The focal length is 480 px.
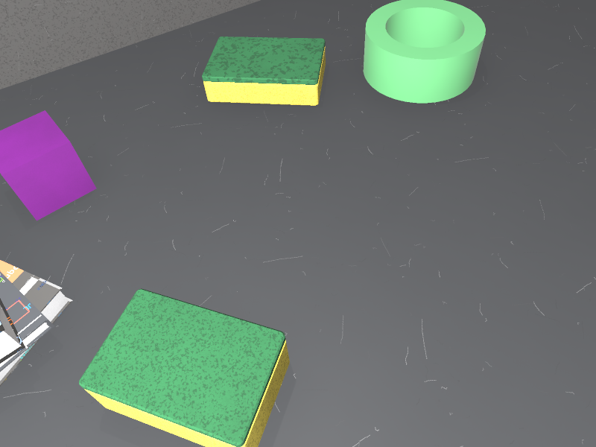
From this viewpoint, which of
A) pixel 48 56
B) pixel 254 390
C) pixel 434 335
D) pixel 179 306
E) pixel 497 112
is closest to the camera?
pixel 254 390

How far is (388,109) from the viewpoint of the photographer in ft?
1.531

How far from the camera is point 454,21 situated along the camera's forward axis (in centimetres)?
48.3

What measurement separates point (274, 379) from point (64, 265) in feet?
0.658

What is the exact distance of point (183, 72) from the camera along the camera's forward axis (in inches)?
20.79

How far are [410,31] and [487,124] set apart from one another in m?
0.144

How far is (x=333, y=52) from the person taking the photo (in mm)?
535

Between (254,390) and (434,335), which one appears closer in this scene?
(254,390)

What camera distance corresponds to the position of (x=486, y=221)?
37.4 cm

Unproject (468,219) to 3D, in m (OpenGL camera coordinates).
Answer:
(0.134, 0.003, -0.376)

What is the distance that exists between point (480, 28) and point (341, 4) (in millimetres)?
208

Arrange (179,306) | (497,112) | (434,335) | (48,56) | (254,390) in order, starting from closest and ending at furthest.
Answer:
(254,390)
(179,306)
(434,335)
(497,112)
(48,56)

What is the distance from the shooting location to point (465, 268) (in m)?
0.348

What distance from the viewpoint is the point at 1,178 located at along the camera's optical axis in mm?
438

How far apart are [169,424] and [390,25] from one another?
423 millimetres

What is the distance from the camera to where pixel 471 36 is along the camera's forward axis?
17.79 inches

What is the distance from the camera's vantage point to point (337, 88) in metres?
0.493

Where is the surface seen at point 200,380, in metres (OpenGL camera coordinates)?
(-0.054, -0.087, -0.265)

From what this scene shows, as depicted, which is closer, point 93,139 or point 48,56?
point 93,139

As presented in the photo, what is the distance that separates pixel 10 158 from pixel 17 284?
0.102m

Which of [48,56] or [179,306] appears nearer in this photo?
[179,306]

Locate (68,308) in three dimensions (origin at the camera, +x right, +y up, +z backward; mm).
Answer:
(-167, -62, -347)

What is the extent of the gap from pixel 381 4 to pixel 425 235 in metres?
0.365
